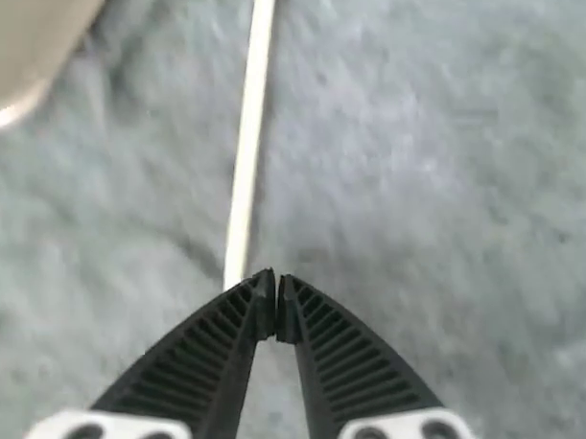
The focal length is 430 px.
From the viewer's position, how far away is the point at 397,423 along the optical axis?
2.89 inches

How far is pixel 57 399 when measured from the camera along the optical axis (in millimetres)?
136

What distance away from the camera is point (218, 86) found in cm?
13.3

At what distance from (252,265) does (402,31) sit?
0.281ft

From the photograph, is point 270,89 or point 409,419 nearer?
point 409,419

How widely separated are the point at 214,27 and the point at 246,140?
0.04m

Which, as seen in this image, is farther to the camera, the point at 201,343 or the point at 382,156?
the point at 382,156

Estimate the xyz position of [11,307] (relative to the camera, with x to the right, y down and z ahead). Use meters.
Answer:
(-0.086, 0.027, 0.136)

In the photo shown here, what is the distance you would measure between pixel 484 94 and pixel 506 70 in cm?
1.0

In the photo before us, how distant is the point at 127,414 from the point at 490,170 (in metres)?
0.12

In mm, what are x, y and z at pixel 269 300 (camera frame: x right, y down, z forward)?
(-6, 22, 117)

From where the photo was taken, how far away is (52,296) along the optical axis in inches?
5.35

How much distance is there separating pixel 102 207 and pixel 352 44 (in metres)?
0.09

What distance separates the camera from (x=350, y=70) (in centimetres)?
13.3

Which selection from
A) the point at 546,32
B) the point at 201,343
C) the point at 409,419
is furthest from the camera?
the point at 546,32

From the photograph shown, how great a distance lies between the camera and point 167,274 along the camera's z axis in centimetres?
13.5

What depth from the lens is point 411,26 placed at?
0.13 m

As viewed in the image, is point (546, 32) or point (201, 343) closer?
point (201, 343)

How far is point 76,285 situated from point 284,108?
0.08 meters

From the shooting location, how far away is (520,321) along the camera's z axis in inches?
5.32

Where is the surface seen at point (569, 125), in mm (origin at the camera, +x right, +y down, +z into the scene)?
(87, -30, 133)

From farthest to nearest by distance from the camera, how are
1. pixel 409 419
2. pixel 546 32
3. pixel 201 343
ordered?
1. pixel 546 32
2. pixel 201 343
3. pixel 409 419

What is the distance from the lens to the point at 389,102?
133 mm
